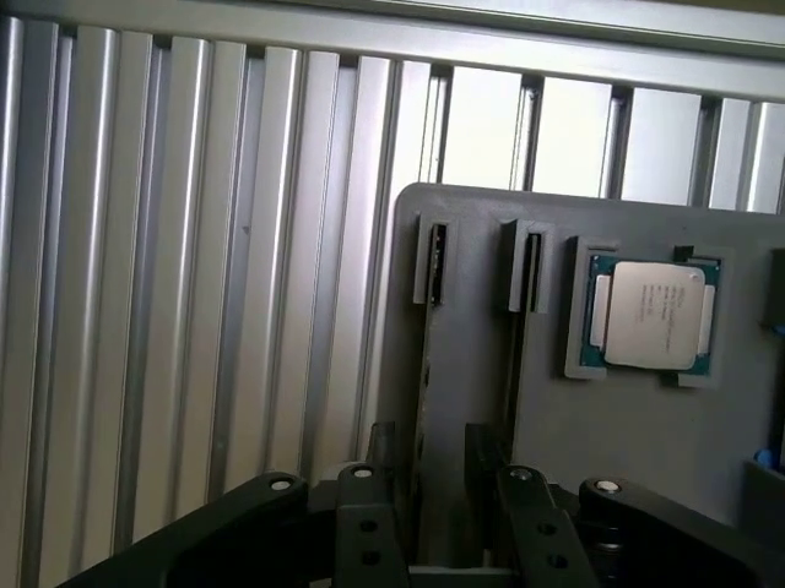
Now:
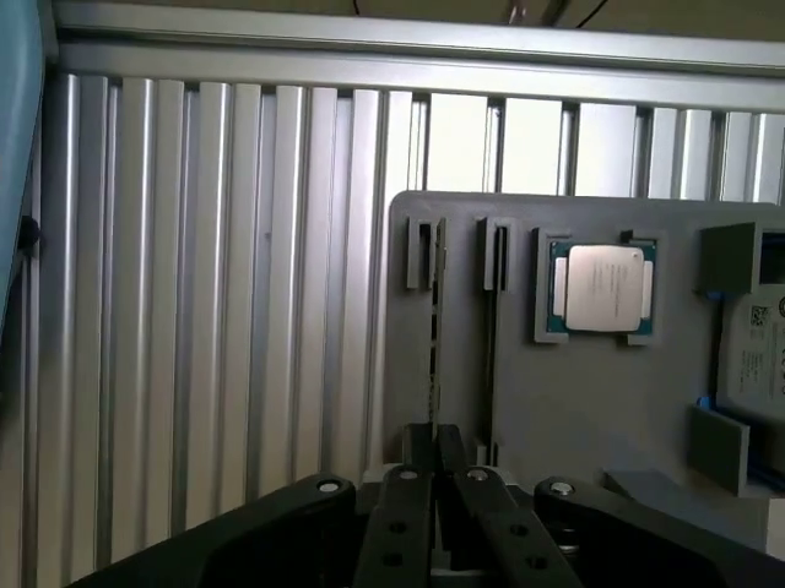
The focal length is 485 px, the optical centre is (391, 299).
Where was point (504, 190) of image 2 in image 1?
[536, 188]
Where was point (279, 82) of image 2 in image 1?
[270, 43]
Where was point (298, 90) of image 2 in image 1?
[292, 53]
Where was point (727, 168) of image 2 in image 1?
out of view
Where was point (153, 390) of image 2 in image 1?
[98, 407]
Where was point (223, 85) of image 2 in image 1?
[201, 41]
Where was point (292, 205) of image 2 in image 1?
[278, 192]
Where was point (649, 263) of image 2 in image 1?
[710, 288]
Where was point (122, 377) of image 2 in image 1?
[60, 390]
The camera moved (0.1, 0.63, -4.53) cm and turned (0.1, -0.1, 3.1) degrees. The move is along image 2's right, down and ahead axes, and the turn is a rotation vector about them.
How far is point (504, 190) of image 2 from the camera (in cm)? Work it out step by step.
In image 1: (536, 188)
Lens distortion: small
With the camera's turn undone = (536, 188) rotated by (-0.1, 0.1, -3.1) degrees = (531, 181)
Parallax in x = 531 - 504 = 27 px
Pixels from centre = 531 - 391 = 140 px
Depth = (focal length * move right - pixels from centre * move ahead) / parallax = (485 * 0.1 - 140 * (-4.53)) / 27 = (48.5 - (-634.2)) / 27 = 682.7 / 27 = 25.3 cm
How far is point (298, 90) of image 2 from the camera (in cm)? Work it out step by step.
In image 1: (292, 53)
Lens distortion: small
With the camera's turn undone = (292, 53) rotated by (-0.1, 0.1, -3.1) degrees = (280, 60)
Parallax in y = 60 - 90 = -30 px
Pixels from centre = 60 - 299 = -239 px
Depth = (focal length * move down - pixels from centre * move ahead) / parallax = (485 * 0.63 - (-239) * (-4.53)) / (-30) = (305.55 - 1082.67) / (-30) = -777.12 / (-30) = 25.9 cm
